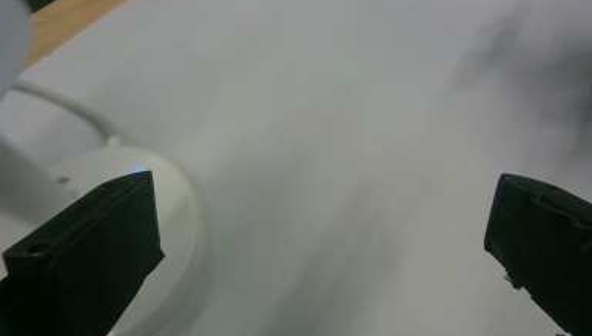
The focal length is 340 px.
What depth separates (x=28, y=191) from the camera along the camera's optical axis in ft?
0.414

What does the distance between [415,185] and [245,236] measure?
11.7 centimetres

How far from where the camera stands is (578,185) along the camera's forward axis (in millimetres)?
226

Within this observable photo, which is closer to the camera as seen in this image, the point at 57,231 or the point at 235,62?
the point at 57,231

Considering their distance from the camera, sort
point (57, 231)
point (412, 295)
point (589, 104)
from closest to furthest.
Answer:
point (57, 231)
point (412, 295)
point (589, 104)

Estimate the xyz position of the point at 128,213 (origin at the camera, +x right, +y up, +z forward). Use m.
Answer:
(-0.038, -0.010, 0.075)

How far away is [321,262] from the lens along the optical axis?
0.200 m

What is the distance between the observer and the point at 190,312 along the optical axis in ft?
0.609

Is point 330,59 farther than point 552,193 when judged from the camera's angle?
Yes

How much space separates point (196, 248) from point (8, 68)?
120 mm

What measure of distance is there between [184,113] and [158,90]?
0.116 feet

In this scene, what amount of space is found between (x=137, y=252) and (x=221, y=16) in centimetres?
29.3

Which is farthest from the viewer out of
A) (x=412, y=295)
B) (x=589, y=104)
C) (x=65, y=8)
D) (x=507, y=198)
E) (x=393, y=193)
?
(x=65, y=8)

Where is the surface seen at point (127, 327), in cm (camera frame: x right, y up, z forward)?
(-8.1, -7.7, 15.8)

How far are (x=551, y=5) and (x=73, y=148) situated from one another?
435 millimetres

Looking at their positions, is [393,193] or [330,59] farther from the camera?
[330,59]

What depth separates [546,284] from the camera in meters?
0.072

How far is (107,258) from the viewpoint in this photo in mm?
68

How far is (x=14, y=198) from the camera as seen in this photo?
12.2 centimetres

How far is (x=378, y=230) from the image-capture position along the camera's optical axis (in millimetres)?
210

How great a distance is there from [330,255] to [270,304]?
4.5cm

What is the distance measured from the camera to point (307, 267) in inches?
7.83

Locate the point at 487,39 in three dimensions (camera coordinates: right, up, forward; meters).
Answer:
(0.170, 0.114, 0.299)
